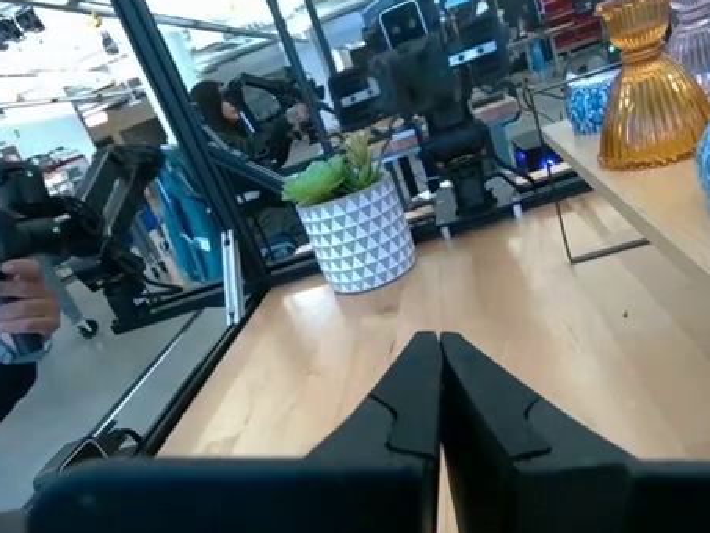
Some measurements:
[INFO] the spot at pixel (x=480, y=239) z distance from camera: 66.9 cm
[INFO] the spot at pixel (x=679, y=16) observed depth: 37.6 cm
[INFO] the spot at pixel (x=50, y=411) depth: 297.7 cm
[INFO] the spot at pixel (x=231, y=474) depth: 3.5 cm
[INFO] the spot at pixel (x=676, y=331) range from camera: 35.9 cm
